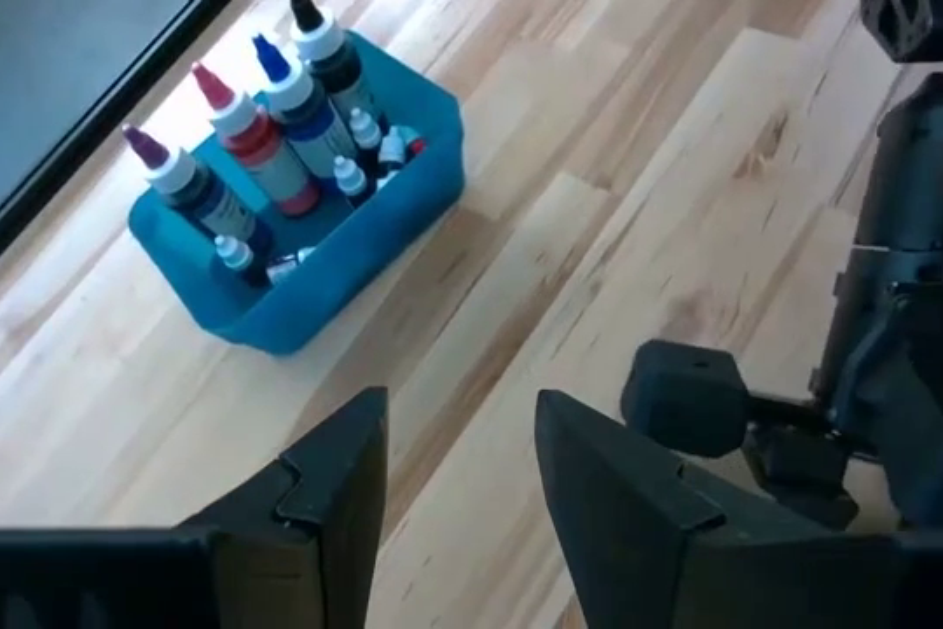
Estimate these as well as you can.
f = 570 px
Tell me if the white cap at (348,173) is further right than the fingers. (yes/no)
no
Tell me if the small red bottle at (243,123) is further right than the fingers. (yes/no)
no
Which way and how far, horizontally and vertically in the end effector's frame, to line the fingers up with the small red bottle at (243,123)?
10.9 cm left, 5.1 cm up
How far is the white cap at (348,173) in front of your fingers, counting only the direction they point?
26.1 cm
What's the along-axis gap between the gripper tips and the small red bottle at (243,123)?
23.7 cm
